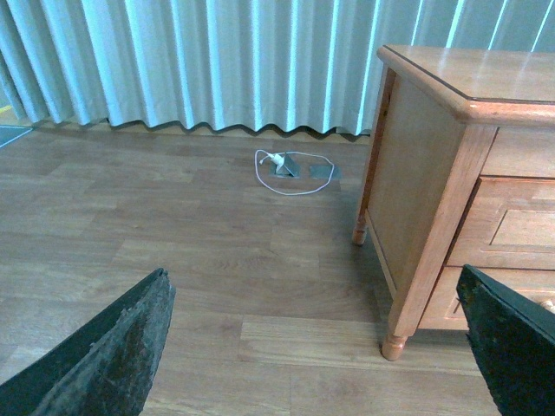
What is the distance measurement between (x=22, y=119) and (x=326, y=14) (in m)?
1.466

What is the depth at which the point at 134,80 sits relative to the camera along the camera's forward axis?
4.852 ft

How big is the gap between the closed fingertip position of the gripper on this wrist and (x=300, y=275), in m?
0.788

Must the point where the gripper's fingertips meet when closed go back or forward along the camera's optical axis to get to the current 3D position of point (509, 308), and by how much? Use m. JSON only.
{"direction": "back", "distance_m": 0.023}

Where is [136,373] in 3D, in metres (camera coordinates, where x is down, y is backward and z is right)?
(0.037, -0.079, -0.033)

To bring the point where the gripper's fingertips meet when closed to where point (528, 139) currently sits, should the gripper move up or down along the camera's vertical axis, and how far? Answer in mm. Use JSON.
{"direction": "up", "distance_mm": 103}

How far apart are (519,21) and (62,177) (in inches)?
67.59

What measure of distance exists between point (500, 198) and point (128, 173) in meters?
1.195

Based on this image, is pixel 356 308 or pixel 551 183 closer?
pixel 551 183

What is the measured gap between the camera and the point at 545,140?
0.397 meters

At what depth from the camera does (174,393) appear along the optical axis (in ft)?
2.005

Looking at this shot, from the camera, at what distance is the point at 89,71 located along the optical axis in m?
1.476

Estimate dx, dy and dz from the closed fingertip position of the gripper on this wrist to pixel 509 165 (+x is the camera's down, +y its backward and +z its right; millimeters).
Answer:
(-76, -316, 273)

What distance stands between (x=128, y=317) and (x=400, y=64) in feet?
2.014

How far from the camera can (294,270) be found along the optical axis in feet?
2.913

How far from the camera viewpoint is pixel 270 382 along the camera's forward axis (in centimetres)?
63.3

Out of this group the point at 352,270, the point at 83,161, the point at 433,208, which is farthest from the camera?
the point at 83,161

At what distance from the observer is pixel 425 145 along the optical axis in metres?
0.502

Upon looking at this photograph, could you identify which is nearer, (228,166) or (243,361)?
(243,361)

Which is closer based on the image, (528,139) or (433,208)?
(528,139)

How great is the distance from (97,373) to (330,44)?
1500 mm

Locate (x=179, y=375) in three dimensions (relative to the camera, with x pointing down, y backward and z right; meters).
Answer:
(0.302, -0.639, -0.182)

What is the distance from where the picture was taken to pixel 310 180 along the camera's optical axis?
4.226 feet

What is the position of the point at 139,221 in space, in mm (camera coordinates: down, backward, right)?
(25, -1039, -415)

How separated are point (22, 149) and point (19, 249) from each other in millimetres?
727

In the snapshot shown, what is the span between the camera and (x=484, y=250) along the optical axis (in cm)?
49.4

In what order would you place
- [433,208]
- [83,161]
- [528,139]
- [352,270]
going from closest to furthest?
1. [528,139]
2. [433,208]
3. [352,270]
4. [83,161]
